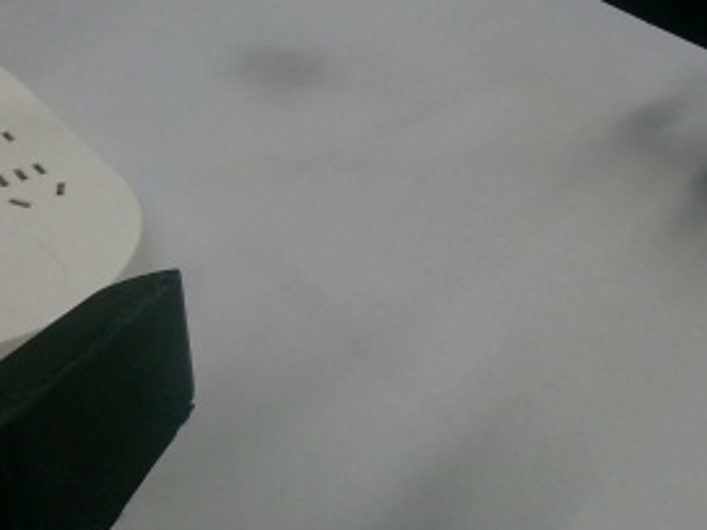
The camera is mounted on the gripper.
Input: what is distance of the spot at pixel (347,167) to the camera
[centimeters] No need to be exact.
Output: 30 cm.
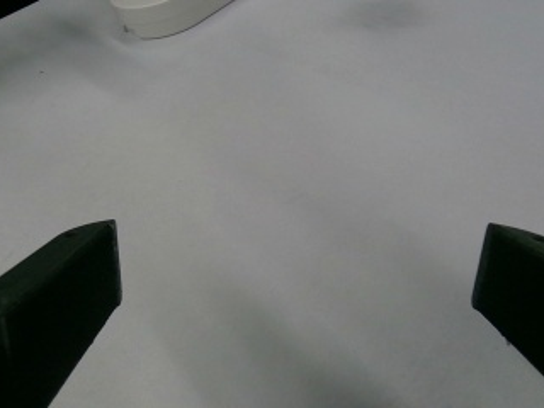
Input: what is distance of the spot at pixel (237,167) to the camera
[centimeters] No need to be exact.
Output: 22 cm.
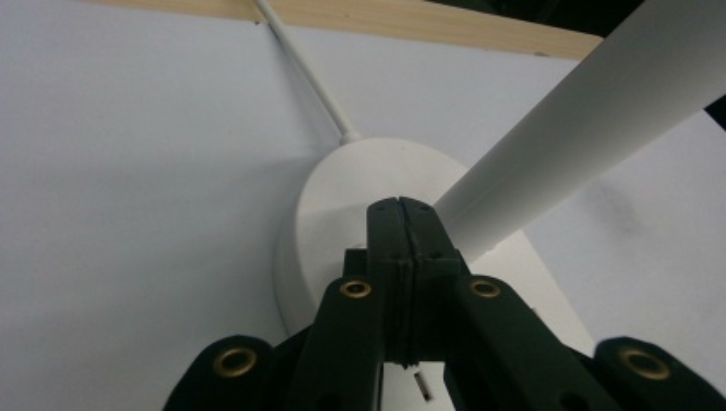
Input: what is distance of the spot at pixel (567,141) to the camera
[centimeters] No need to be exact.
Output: 8 cm.
